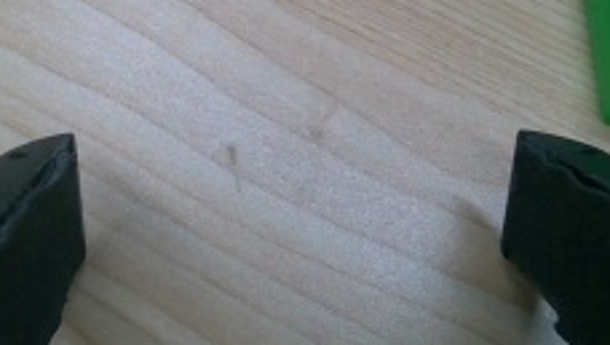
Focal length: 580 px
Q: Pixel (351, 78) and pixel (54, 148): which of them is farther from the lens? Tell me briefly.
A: Looking at pixel (351, 78) and pixel (54, 148), the one further back is pixel (351, 78).
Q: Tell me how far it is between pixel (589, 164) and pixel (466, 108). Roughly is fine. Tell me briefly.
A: The actual distance between pixel (589, 164) and pixel (466, 108) is close to 5 cm.
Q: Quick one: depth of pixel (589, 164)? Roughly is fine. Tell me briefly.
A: The distance from the camera to pixel (589, 164) is 8 cm.
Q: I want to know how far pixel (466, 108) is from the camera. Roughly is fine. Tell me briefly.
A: Along the camera's viewing axis, pixel (466, 108) is 12 cm out.
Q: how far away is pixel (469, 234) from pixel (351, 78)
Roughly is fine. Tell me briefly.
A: From pixel (351, 78) to pixel (469, 234) it is 4 cm.
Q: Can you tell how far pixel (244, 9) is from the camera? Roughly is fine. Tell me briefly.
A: Pixel (244, 9) lies at roughly 13 cm from the camera.
